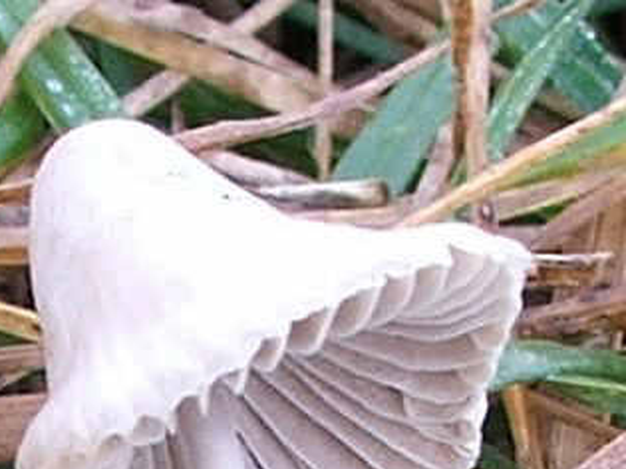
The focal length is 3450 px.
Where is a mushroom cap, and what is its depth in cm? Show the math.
Position in the image: (257, 338)
Opposite edges: (46, 346), (487, 382)
Span in pixels = √((487 - 46)² + (382 - 346)²) = 442 px
Physical span ≈ 1.9 cm
Depth = focal length · physical span / span in pixels = 3450 · 1.9 / 442 = 14.8 cm
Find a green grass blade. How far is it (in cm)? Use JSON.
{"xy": [402, 130], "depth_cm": 19.6}
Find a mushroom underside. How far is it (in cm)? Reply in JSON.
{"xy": [303, 442], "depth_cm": 16.6}
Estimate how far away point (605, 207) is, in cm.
18.7
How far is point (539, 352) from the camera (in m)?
0.179
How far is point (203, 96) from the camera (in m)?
0.201
